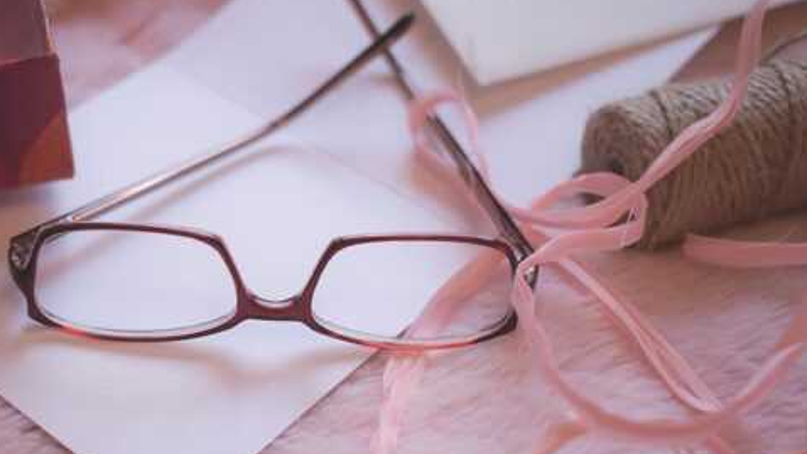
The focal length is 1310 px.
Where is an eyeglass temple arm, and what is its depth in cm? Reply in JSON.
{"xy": [245, 139], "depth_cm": 37.7}
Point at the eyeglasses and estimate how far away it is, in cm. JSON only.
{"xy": [210, 281], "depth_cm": 35.2}
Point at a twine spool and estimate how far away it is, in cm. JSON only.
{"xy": [753, 154], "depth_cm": 33.8}
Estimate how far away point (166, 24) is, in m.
0.413
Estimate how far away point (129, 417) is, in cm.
32.6
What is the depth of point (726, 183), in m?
0.338
